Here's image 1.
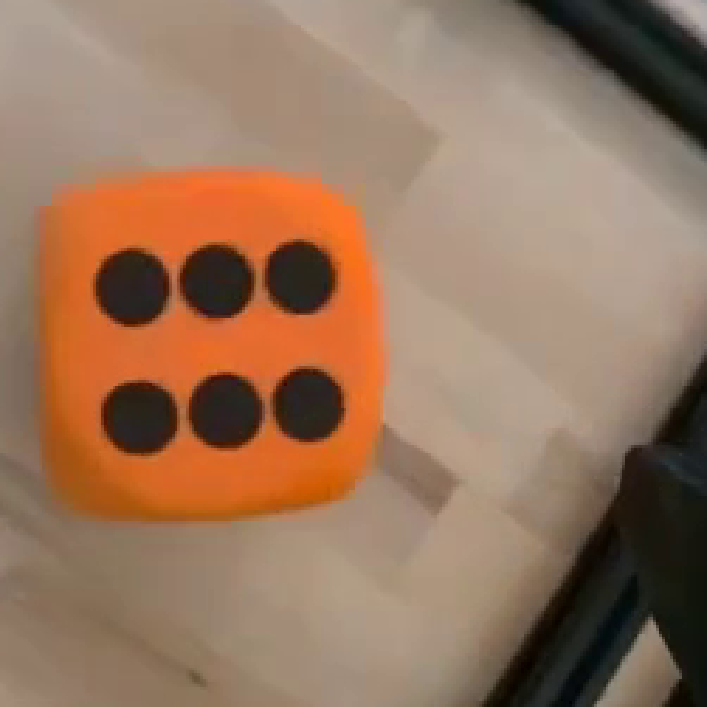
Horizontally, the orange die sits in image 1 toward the left.
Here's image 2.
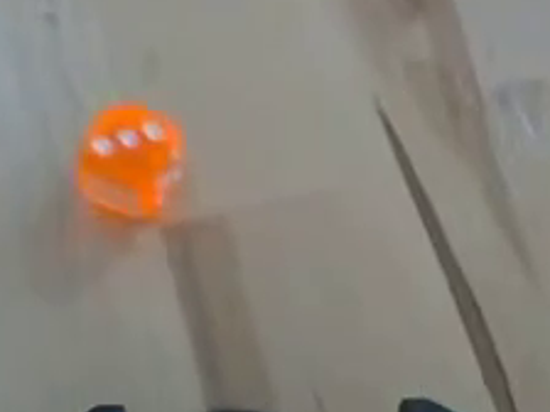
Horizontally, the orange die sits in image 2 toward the left.
